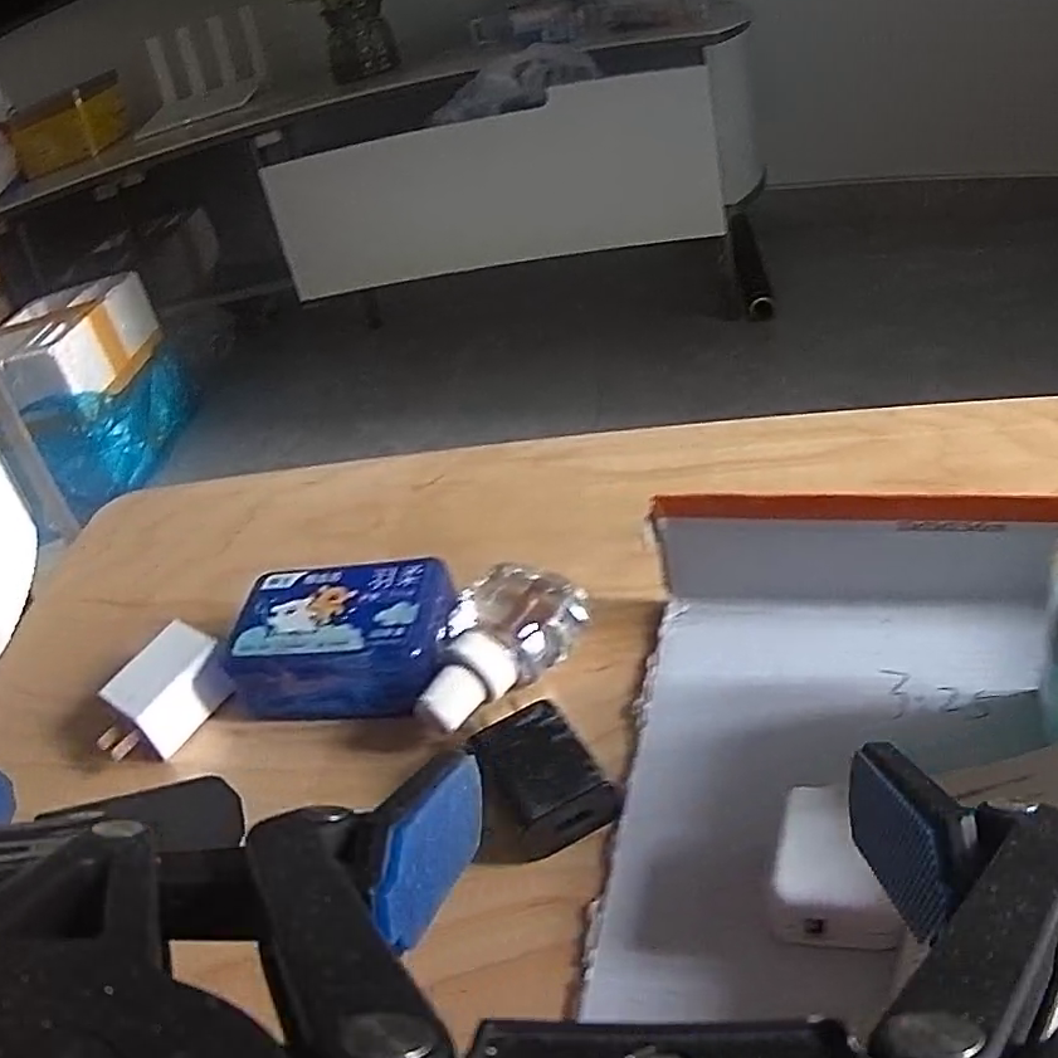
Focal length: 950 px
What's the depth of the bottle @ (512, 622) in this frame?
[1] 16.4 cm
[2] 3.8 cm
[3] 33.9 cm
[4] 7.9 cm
[3] 33.9 cm
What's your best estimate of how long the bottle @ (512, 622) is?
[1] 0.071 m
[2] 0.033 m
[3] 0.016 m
[1] 0.071 m
